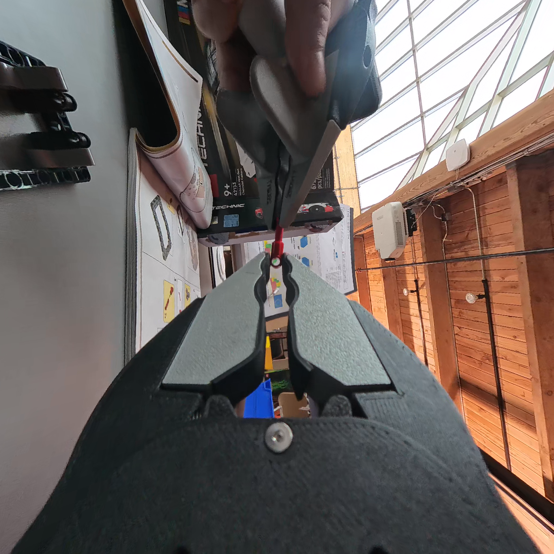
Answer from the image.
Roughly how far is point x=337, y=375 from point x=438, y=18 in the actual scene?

~21.3 feet

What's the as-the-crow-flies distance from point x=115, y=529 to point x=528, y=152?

~9.9 feet

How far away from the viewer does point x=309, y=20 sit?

~0.4 feet

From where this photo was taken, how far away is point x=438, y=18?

~13.0 feet

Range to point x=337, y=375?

~0.2 feet

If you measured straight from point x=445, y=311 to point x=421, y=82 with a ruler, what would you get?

~14.1 feet

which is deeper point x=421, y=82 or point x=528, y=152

point x=421, y=82

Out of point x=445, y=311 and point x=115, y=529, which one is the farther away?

point x=445, y=311

